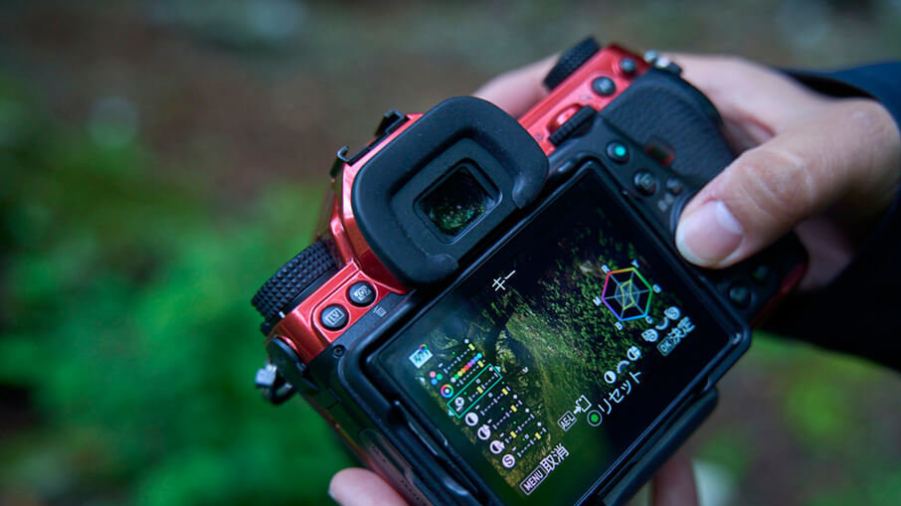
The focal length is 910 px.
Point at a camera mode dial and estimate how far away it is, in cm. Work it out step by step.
Location: (294, 279)
Edges: (257, 310), (330, 250)
Apparent size = √((330 - 257)² + (310 - 250)²) = 94 px
Physical size ≈ 2.3 cm
Depth = focal length · physical size / apparent size = 910 · 2.3 / 94 = 22.3 cm
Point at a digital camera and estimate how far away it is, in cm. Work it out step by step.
Location: (519, 302)
Edges: (368, 465), (710, 103)
Apparent size = √((710 - 368)² + (465 - 103)²) = 498 px
Physical size ≈ 12.1 cm
Depth = focal length · physical size / apparent size = 910 · 12.1 / 498 = 22.1 cm
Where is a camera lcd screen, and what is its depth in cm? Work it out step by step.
Location: (558, 353)
Edges: (459, 454), (659, 252)
Apparent size = √((659 - 459)² + (454 - 252)²) = 284 px
Physical size ≈ 6.9 cm
Depth = focal length · physical size / apparent size = 910 · 6.9 / 284 = 22.1 cm
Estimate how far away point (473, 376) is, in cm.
21.3
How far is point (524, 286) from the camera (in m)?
0.22
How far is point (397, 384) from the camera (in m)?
0.21
